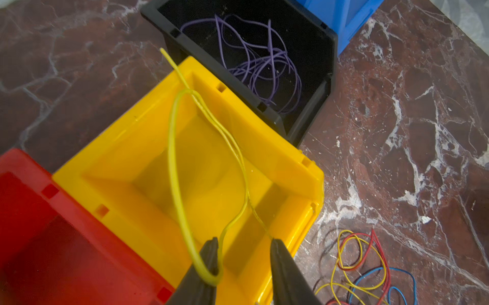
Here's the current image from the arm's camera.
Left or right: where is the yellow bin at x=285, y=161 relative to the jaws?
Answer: Right, no doubt.
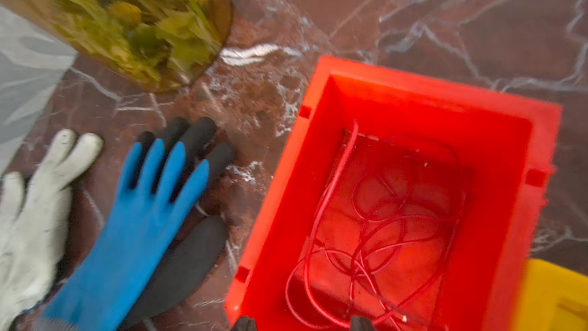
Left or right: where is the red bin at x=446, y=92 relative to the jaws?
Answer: Right, no doubt.
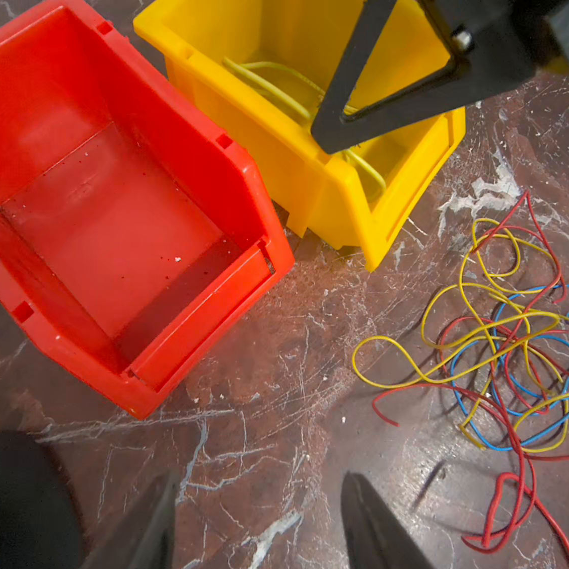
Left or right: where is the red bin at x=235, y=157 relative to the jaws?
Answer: Left, no doubt.
